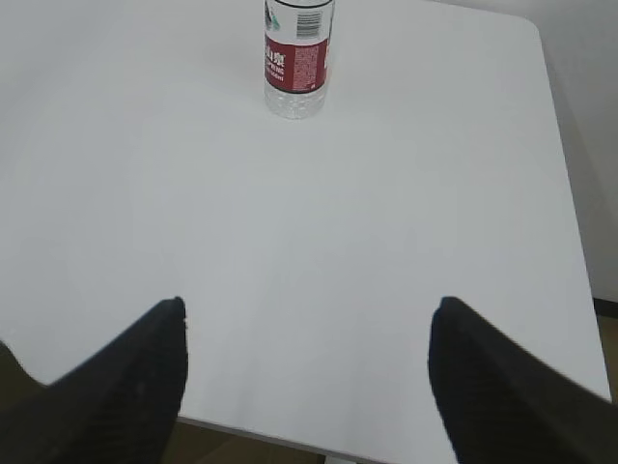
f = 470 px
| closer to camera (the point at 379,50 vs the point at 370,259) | point at 370,259 |
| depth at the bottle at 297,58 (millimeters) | 433 |
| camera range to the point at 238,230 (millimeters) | 408 |
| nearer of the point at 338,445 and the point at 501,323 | point at 338,445 |
